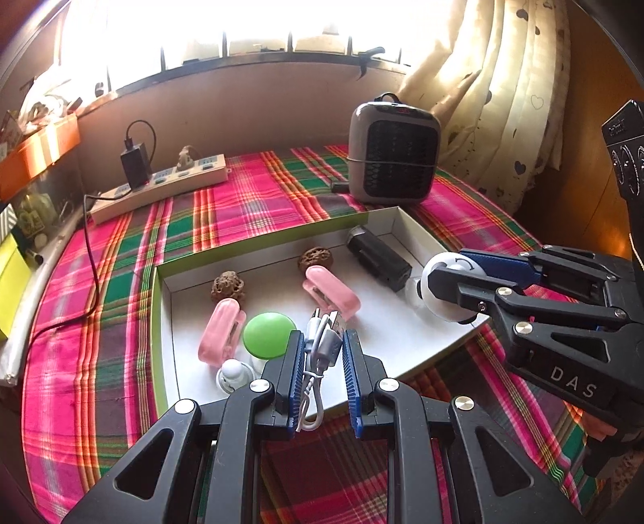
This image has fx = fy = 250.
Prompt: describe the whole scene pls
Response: A table with a bright pink plaid cloth sits by a curved window with a patterned cream curtain. On it are a shallow tray of small items, a power strip with a black adapter plugged in, and a small grey heater-like box. Black robot arms come in from the bottom and right edges.

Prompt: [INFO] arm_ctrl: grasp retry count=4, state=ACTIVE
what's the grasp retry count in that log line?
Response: 4 retries

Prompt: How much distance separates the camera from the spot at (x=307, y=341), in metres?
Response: 0.116

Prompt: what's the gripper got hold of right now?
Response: A bundled white and grey cable is between its jaws.

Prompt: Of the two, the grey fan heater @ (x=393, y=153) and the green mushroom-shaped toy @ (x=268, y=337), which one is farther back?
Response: grey fan heater

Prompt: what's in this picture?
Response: A black robot gripper reaches over a shallow white tray of small objects on a plaid-covered table, with a second arm on the right.

